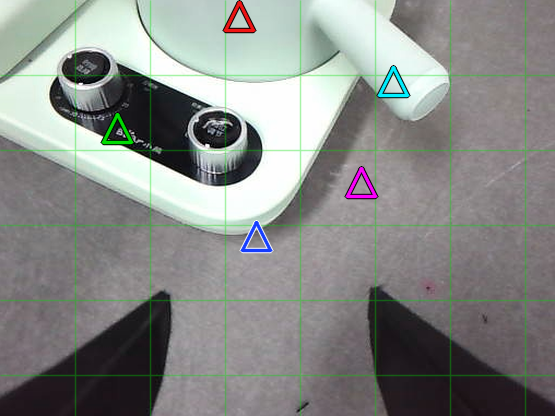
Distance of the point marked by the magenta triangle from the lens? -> It's about 349 mm away.
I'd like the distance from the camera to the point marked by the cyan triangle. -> The camera is 241 mm from the point marked by the cyan triangle.
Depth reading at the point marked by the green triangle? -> 284 mm, roughly.
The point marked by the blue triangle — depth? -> 321 mm or so.
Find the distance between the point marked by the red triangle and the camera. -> The camera is 264 mm from the point marked by the red triangle.
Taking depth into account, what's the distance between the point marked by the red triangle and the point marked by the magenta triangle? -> It's about 145 mm.
